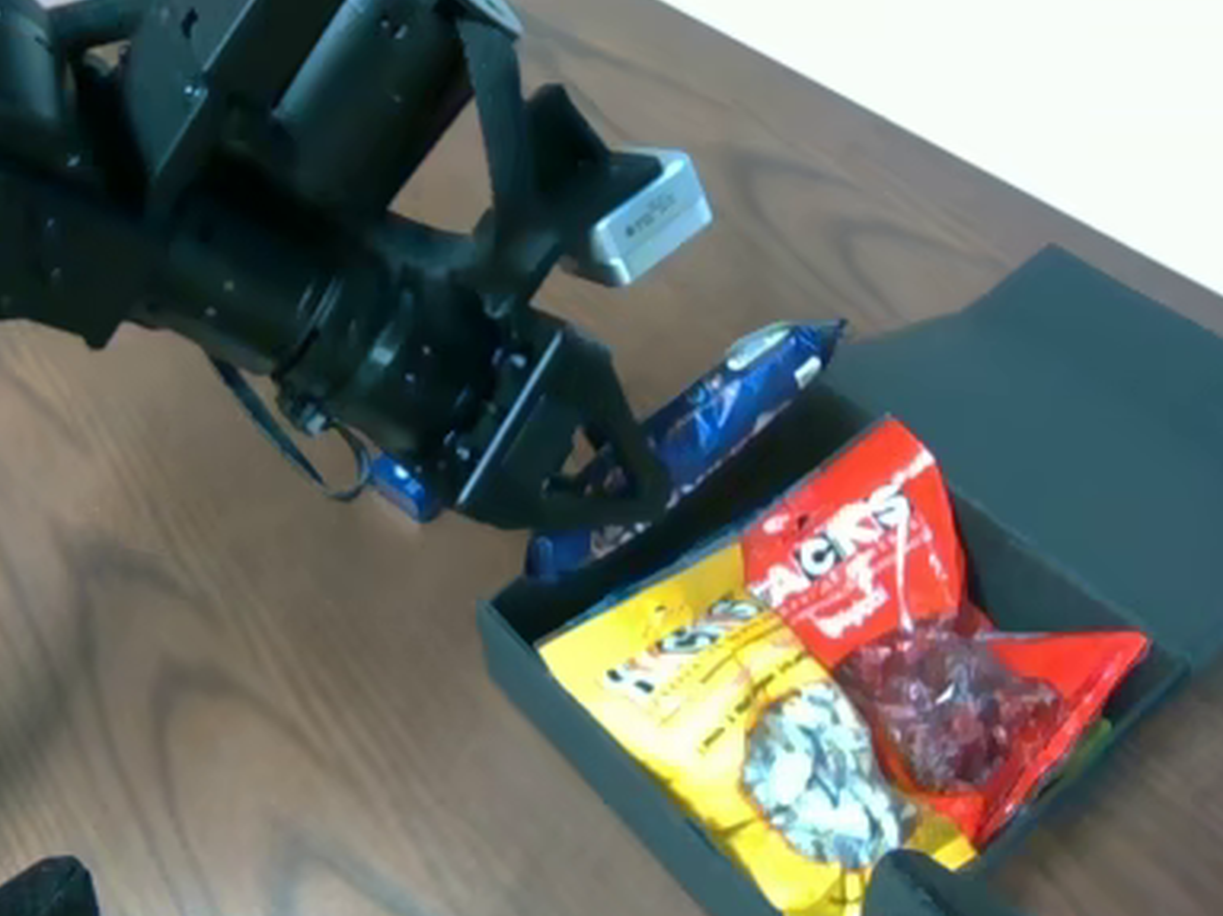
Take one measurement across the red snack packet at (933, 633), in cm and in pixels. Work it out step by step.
Physical size ≈ 14.7 cm
Edges: (783, 501), (1068, 752)
Size in pixels = sqrt((1068 - 783)^2 + (752 - 501)^2) = 380 px
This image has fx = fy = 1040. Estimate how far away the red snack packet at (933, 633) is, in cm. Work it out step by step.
Distance = focal length * physical size / size in pixels = 1040 * 14.7 / 380 = 40.2 cm
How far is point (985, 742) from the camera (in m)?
0.395
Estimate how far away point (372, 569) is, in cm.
53.4
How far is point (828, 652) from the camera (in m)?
0.423
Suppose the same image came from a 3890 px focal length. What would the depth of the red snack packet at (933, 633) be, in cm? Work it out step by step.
Distance = focal length * physical size / size in pixels = 3890 * 14.7 / 380 = 150.5 cm
